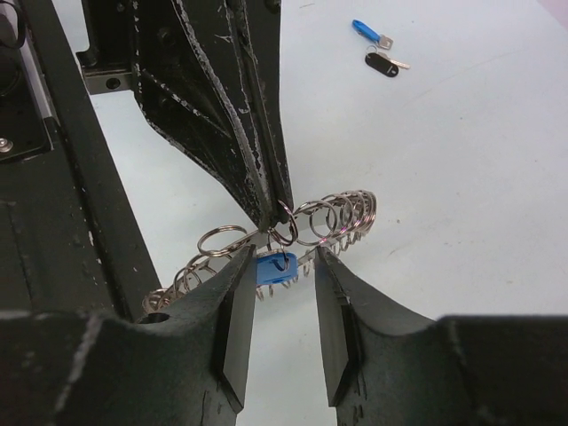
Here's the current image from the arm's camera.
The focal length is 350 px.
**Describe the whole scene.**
Two black gripper fingers reach in from the bottom of the view, over a plain whitish surface. Beyond them is a row of looped metal wire with a blue piece in the middle, and a dark, worn mechanical structure comes down to it from above. Keys lie near the top of the view, and a long dark frame runs along the left side.

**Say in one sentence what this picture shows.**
A black gripper is pointed at a coiled metal wire object with a blue piece in it, on a pale surface with some keys farther away.

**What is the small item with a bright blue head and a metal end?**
A key

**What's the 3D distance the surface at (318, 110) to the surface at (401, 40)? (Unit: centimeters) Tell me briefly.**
~18.8 cm

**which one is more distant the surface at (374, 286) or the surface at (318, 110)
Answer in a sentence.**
The surface at (318, 110) is farther.

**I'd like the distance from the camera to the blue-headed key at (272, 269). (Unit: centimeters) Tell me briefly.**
15.1 cm or so.

